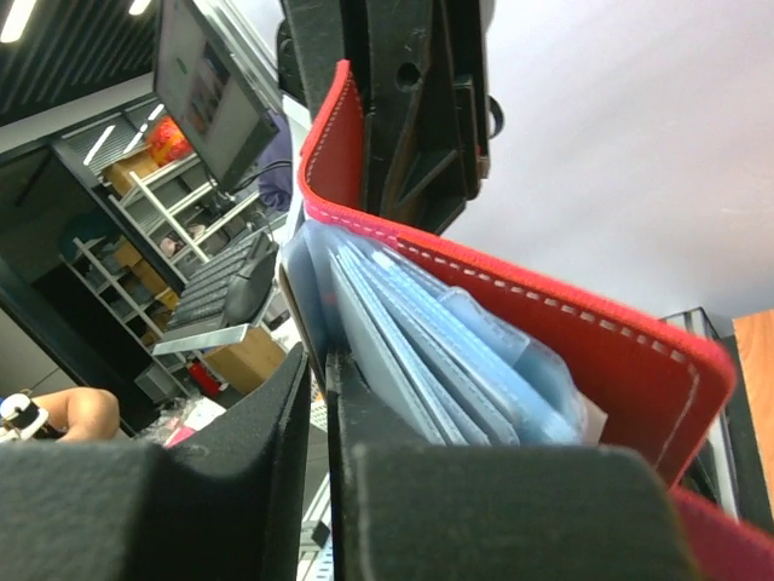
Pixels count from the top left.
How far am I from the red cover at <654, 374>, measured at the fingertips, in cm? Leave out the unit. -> 8.4
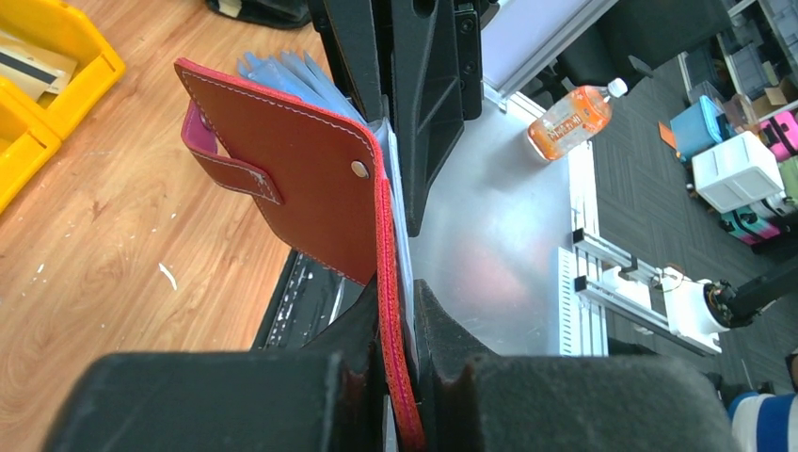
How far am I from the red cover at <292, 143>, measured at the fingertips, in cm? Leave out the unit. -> 6.2
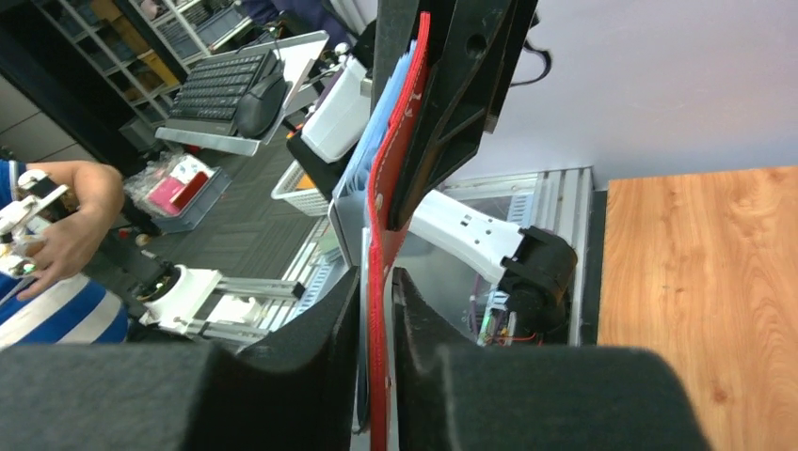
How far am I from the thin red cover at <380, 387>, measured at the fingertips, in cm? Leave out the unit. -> 5.2
